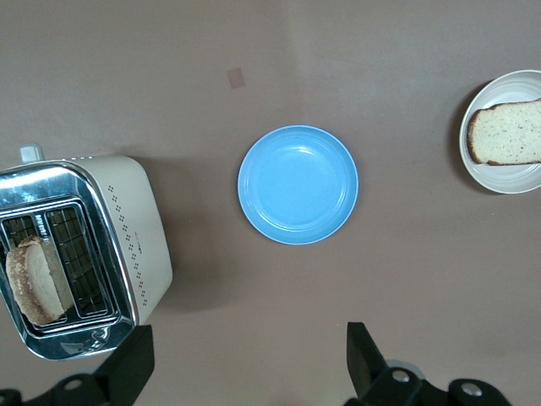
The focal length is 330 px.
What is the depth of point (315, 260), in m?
0.591
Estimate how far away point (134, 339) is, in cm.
13.2
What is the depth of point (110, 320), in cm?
41.2
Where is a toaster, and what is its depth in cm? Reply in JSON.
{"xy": [90, 206], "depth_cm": 38.1}
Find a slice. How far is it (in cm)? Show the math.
Position in the image: (504, 131)
Edges: (504, 103), (504, 164)
Span in pixels = 164 − 103 = 61 px
True span ≈ 10.0 cm
Distance = focal length × true span / span in pixels = 330 × 10.0 / 61 = 54.1 cm
